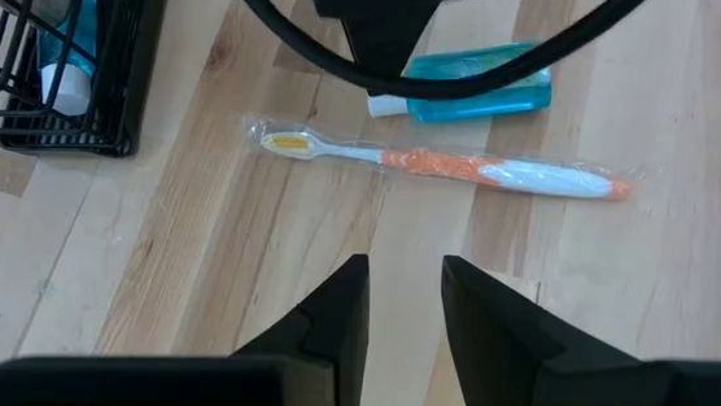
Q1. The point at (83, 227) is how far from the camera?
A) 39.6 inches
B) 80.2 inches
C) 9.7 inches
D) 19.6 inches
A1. C

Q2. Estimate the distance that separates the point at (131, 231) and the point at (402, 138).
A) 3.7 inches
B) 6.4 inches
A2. B

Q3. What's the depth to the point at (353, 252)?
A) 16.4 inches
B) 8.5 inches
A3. B

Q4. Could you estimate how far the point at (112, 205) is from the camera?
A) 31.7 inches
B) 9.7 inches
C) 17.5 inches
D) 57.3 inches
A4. B

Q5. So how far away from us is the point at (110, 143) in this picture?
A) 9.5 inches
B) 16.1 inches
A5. A

